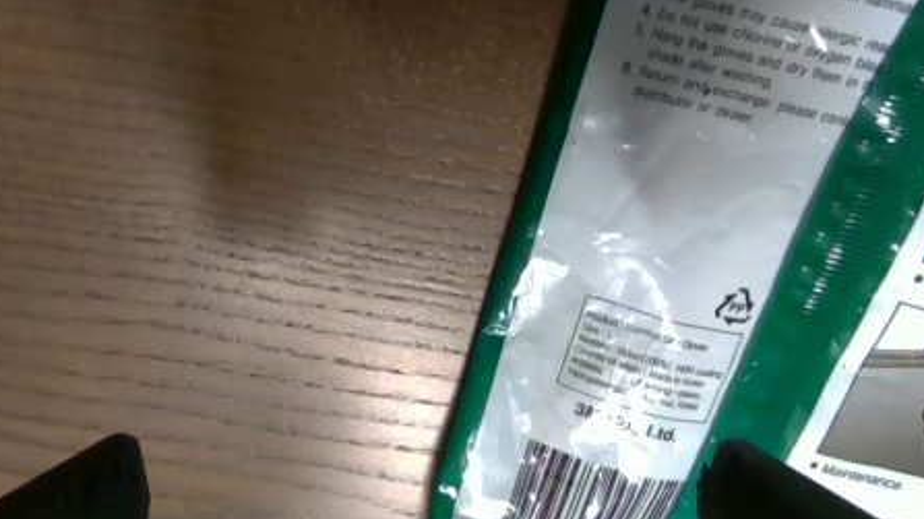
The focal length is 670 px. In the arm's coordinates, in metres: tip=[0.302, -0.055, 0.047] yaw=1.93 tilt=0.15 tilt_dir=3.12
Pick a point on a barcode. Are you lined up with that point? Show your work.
Barcode: at (588, 515)
Where the gripper would land: (402, 315)
Error right in the image ≈ 0.042 m
Error up in the image ≈ -0.046 m
Image right, in the arm's axes = (cos(yaw), sin(yaw)) = (cos(1.93), sin(1.93)) = (-0.352, 0.936)
Image up, in the arm's axes = (-sin(yaw), cos(yaw)) = (-0.936, -0.352)
Move = error right · image right + error up · image up = 0.042 · (-0.352, 0.936) + (-0.046) · (-0.936, -0.352) = (0.028, 0.056) m
New position = tip + move = (0.302, -0.055) + (0.028, 0.056) = (0.330, 0.001) m
Distance to move = √(0.028² + 0.056²) = 0.063 m
Lined up (within 0.02 m)? 0.063 ≥ 0.02, so no
